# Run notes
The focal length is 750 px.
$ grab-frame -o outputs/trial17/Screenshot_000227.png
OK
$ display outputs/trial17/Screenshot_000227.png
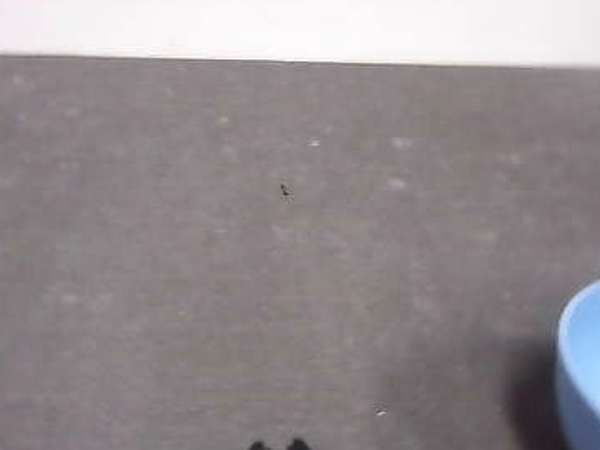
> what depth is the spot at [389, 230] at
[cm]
around 44.0 centimeters
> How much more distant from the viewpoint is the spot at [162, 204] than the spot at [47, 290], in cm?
around 8.8 centimeters
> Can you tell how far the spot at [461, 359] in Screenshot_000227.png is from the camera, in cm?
around 33.8 centimeters
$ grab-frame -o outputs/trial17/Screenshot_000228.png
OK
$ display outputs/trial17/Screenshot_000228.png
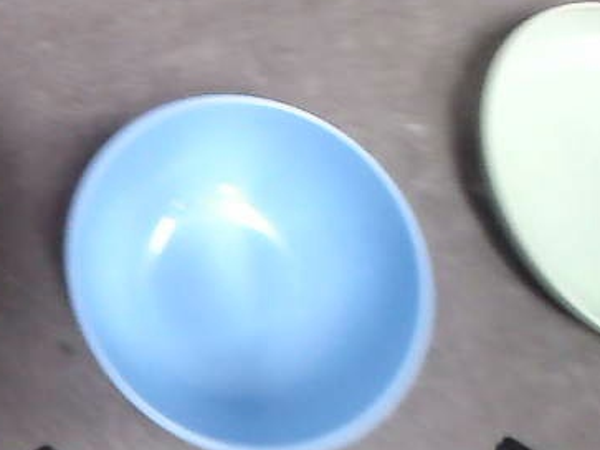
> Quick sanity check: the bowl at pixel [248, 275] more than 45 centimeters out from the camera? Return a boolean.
false
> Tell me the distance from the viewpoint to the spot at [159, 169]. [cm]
around 30.1 centimeters
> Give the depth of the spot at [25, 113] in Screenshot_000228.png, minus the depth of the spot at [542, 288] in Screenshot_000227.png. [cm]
-7.2 centimeters
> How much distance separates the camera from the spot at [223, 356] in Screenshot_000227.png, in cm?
around 32.8 centimeters
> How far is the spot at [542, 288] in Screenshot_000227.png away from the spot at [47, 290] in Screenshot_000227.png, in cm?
around 25.3 centimeters
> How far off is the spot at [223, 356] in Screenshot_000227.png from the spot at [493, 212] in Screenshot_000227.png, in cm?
around 21.9 centimeters
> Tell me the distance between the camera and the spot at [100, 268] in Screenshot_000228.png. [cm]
around 28.1 centimeters
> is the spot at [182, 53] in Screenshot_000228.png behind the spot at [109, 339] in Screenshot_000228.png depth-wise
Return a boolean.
true
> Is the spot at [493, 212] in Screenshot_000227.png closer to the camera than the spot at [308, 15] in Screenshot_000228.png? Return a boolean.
false
